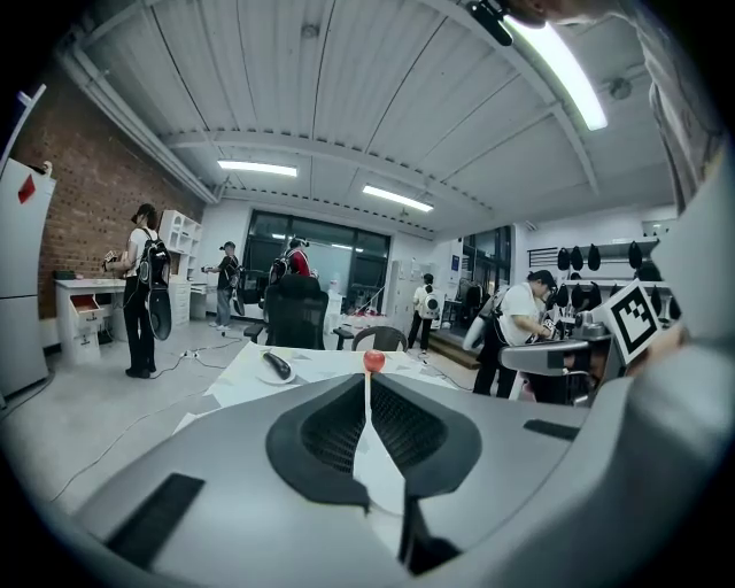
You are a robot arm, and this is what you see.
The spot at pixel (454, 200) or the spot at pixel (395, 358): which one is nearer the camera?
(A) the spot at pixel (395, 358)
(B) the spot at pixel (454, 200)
(A)
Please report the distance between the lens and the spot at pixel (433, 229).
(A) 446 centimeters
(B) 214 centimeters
(A)
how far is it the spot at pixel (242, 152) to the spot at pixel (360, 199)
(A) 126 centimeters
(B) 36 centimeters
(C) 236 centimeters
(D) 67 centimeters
(C)
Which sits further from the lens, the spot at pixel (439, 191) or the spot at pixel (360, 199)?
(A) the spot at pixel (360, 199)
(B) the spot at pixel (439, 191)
(A)
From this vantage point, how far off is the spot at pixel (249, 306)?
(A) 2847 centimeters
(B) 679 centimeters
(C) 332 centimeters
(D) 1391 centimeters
(C)
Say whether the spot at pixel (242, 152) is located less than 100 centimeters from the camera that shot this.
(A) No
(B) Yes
(A)
